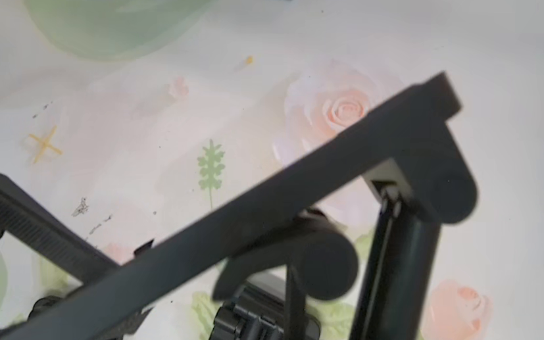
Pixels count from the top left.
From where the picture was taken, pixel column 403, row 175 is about 8.3 centimetres away.
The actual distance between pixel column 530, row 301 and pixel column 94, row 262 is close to 28.3 centimetres.
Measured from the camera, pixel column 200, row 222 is 7.7 centimetres away.
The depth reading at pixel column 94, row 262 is 15.6 centimetres.
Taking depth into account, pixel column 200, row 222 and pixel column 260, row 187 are 1.2 centimetres apart.
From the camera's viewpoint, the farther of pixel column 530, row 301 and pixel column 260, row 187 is pixel column 530, row 301.
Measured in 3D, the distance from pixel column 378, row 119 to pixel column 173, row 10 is 31.6 centimetres.
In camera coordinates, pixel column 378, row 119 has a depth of 7.9 centimetres.
